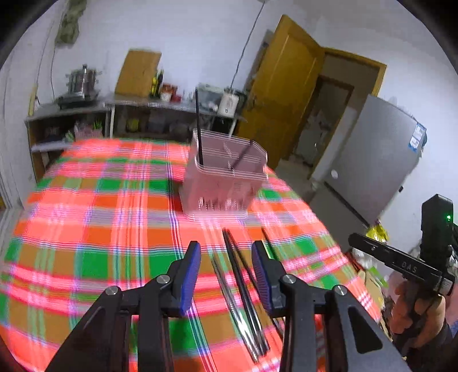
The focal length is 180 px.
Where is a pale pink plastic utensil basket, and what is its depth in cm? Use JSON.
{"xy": [212, 190], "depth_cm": 31.6}
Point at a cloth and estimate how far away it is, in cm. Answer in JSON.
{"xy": [104, 220], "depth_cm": 25.1}
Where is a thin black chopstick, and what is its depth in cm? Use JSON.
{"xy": [253, 319], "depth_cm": 21.2}
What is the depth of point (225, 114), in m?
1.341
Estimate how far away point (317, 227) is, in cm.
44.5
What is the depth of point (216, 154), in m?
0.319
